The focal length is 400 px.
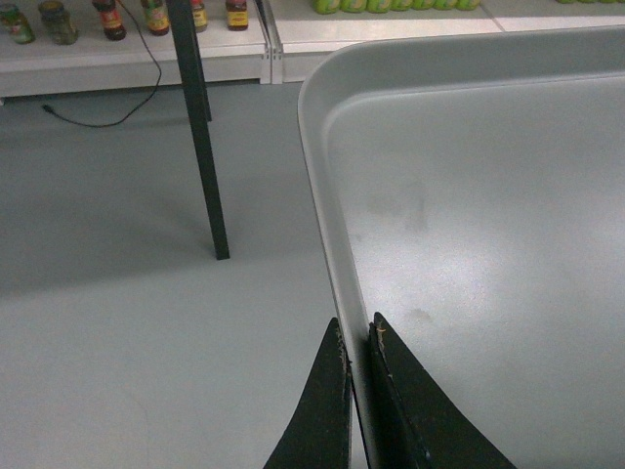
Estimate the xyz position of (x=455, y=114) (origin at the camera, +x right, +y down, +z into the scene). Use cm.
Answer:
(5.0, -4.6, 14.2)

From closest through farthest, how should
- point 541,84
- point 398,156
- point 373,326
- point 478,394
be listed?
point 373,326, point 478,394, point 398,156, point 541,84

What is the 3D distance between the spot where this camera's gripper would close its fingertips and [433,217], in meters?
0.044

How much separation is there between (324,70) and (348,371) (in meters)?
0.103

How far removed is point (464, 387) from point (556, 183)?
0.252 feet

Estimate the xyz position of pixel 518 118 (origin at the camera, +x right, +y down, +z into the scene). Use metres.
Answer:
(0.073, -0.046, 0.144)

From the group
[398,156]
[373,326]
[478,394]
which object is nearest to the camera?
[373,326]

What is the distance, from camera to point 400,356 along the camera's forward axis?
0.259 ft

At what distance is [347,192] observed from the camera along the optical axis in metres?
0.122

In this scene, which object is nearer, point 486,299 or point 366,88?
point 486,299

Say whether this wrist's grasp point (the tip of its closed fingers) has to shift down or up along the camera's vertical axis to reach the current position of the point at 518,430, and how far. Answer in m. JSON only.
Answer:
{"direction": "down", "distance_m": 0.023}

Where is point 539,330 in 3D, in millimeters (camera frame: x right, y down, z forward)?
(58, 23, 102)

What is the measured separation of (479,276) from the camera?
0.110 metres

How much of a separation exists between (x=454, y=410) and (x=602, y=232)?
3.56 inches

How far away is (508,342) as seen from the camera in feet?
0.336

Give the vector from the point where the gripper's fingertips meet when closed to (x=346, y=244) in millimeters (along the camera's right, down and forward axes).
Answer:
(-1, -22, 10)

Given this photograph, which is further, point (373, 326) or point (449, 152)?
point (449, 152)

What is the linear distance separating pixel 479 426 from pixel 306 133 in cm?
9.8

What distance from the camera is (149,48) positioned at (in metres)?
1.283

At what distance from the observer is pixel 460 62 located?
14.4 cm

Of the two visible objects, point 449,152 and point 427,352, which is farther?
point 449,152

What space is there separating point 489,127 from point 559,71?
4.6 cm

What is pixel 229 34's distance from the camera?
1.346 m

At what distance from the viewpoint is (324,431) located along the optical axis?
0.208 ft

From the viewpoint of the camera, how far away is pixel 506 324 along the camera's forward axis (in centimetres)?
10.3

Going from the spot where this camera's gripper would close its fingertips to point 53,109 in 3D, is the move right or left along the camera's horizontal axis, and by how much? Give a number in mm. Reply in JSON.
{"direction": "left", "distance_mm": 908}

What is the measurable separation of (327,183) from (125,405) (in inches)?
36.36
